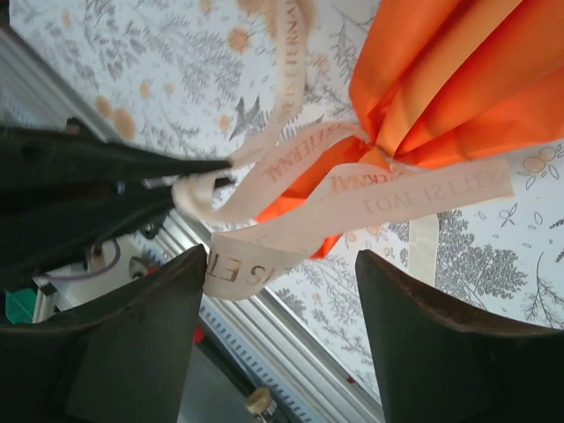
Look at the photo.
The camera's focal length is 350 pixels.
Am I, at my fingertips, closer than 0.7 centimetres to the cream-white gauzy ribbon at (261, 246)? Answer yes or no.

no

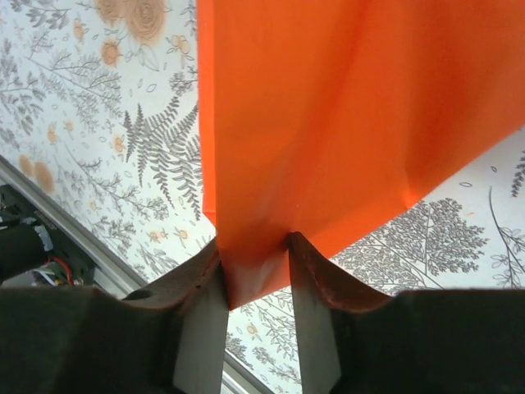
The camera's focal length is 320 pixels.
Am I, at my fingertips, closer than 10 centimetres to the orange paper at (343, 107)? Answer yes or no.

yes

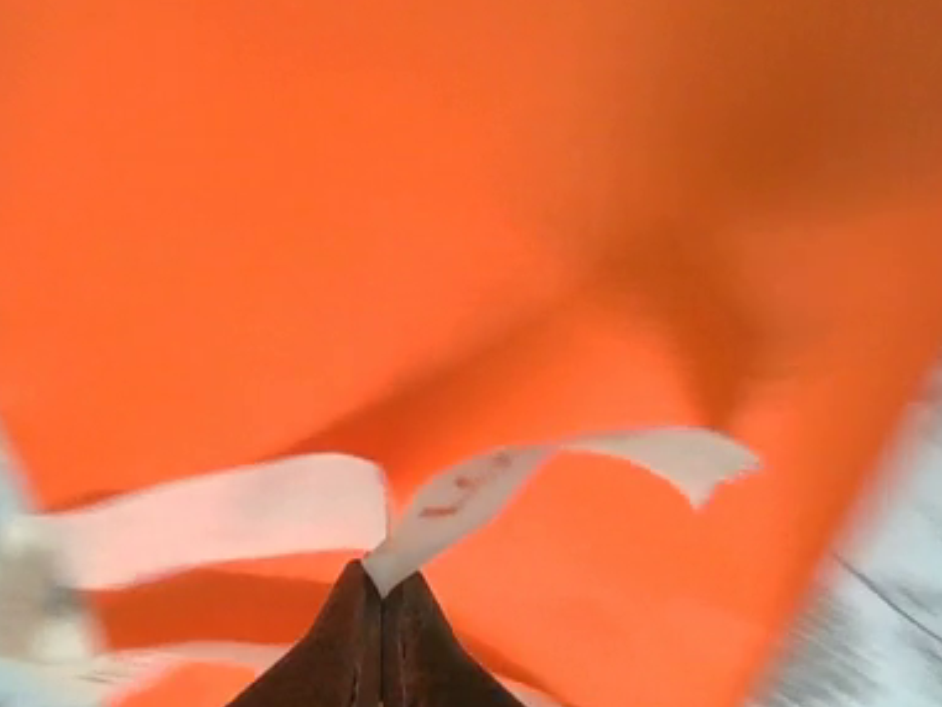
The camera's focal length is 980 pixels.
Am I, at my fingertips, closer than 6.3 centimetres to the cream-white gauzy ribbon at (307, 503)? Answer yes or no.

no

